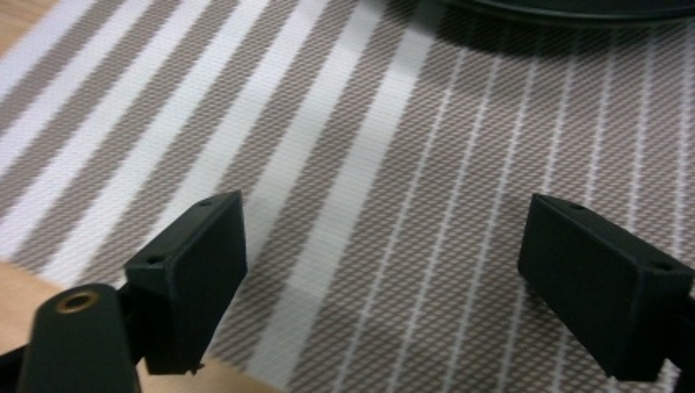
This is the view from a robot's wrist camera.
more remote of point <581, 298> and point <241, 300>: Point <241, 300>.
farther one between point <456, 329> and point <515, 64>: Point <515, 64>.
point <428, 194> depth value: 0.111m.
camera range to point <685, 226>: 0.105m.
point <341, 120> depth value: 0.122m.
